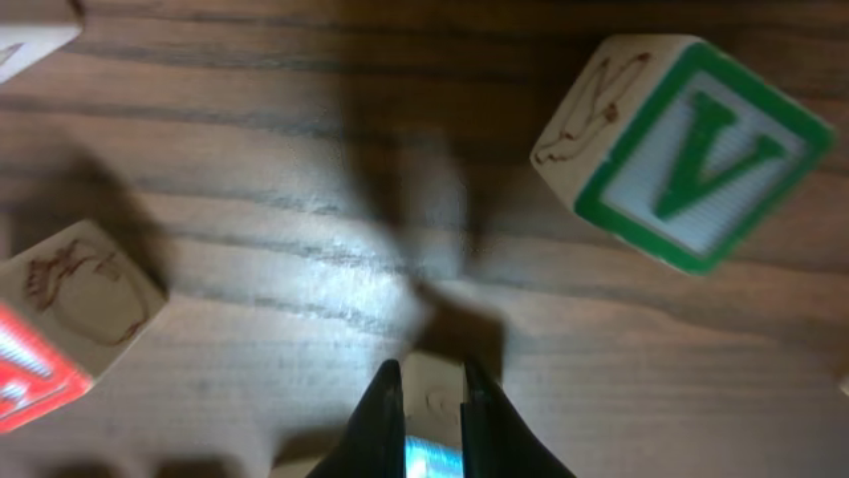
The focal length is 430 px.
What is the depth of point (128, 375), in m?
0.12
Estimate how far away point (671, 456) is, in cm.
13.8
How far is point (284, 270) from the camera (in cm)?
10.9
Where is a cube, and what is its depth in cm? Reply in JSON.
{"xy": [677, 148], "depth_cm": 6.4}
